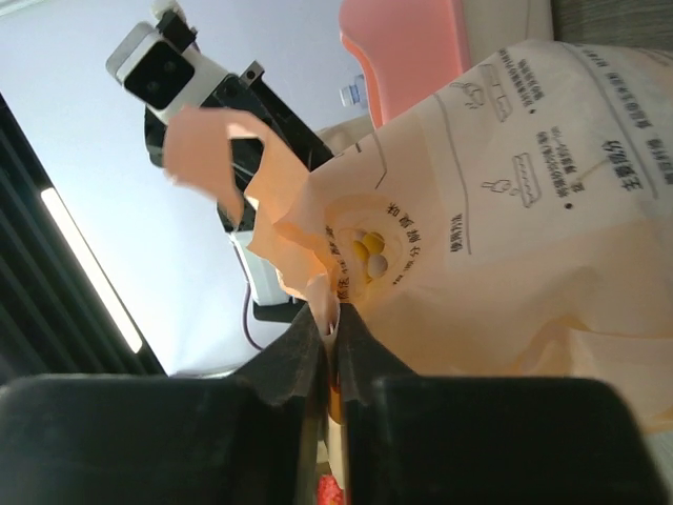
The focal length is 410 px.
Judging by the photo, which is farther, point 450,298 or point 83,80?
point 83,80

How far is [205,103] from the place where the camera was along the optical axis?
29.0 centimetres

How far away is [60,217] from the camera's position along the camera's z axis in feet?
7.831

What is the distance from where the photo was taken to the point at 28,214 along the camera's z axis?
7.322 feet

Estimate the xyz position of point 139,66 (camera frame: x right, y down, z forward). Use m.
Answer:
(-0.129, -0.120, 0.264)

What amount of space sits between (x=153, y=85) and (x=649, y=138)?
282 mm

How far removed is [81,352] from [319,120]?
203.9 centimetres

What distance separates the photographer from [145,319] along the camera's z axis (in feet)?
3.887

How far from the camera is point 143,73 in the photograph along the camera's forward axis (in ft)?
0.881

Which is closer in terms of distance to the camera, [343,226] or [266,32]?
[343,226]

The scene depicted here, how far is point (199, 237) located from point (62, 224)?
71.64 inches

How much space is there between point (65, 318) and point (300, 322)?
2.537m

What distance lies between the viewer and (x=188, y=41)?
27.7cm

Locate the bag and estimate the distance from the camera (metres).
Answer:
(525, 179), 0.140 metres

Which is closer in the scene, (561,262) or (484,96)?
(561,262)

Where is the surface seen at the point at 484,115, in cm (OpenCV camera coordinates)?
(5.5, -5.1, 15.4)

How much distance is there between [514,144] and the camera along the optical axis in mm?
145

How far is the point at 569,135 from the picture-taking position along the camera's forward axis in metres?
0.135
